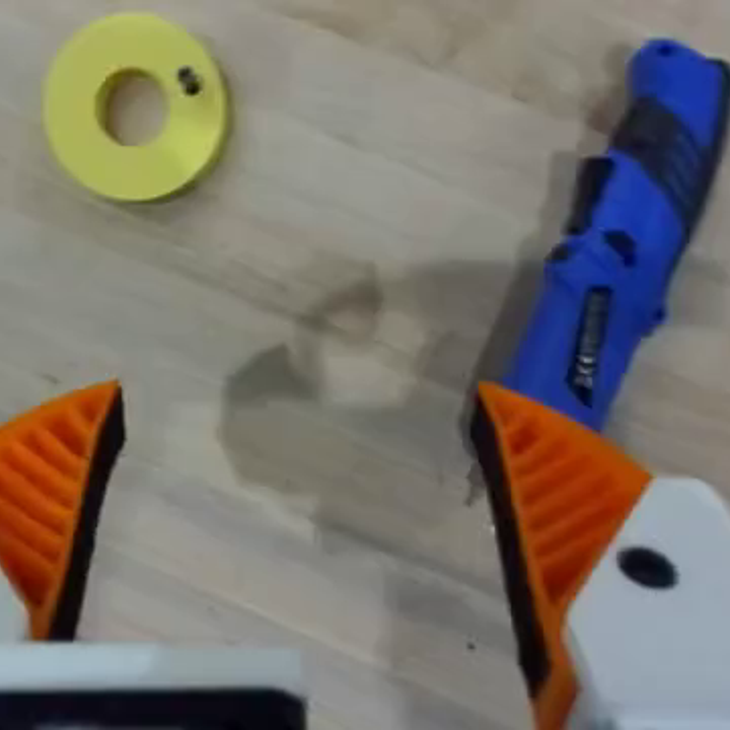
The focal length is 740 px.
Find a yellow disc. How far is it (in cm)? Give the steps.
Pixel: (130, 41)
Opposite edges: (45, 106), (228, 106)
Apparent span = 228 - 45 = 183 px
True span ≈ 8.9 cm
Distance = focal length · true span / apparent span = 740 · 8.9 / 183 = 36.0 cm
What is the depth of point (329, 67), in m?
0.358
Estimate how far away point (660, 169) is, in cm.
31.0
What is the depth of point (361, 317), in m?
0.365
